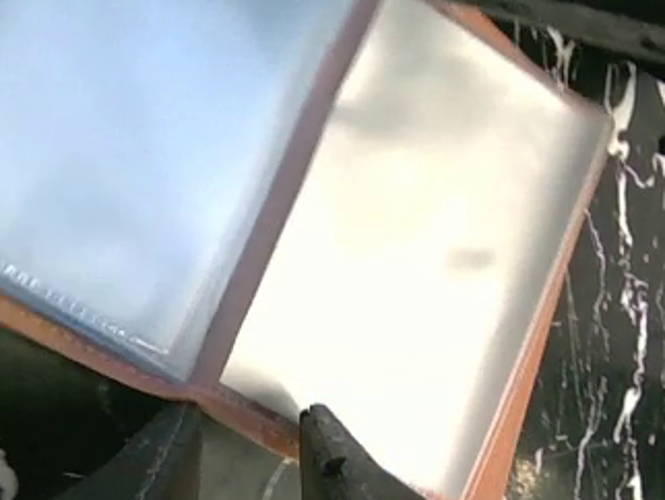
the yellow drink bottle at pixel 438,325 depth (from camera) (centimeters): no yellow drink bottle in this image
estimated depth of the spot at pixel 5,401 (centimeters): 12.3
